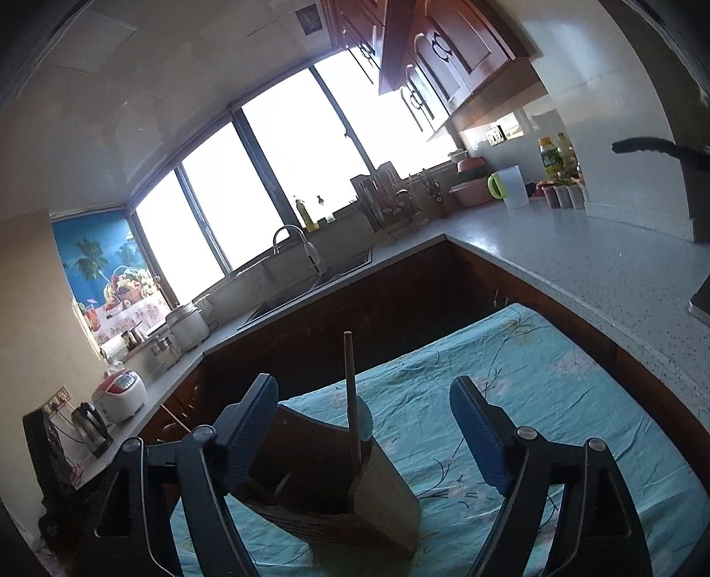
The distance from the camera to the spot at column 427, row 171 is one hundred thirty-five centimetres.
The segment joining the spot at column 236, row 209 and the spot at column 546, row 387 has a length of two hundred eight centimetres.
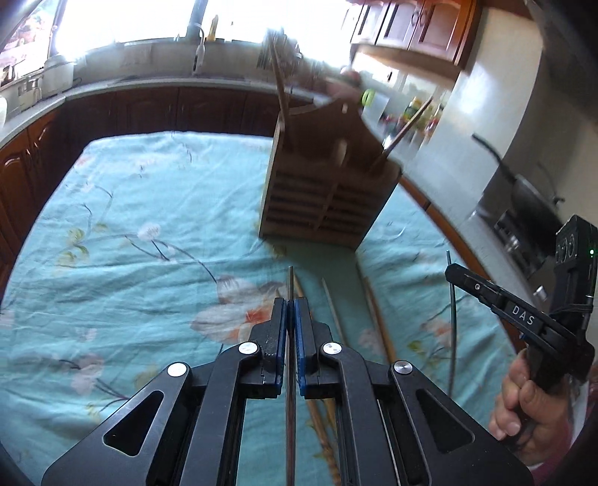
The distance from the camera to the spot at column 290, row 68 is one hundred eighteen centimetres.
The segment joining the spot at column 256, row 74 and the spot at column 95, row 245 has a length of one hundred forty-nine centimetres.
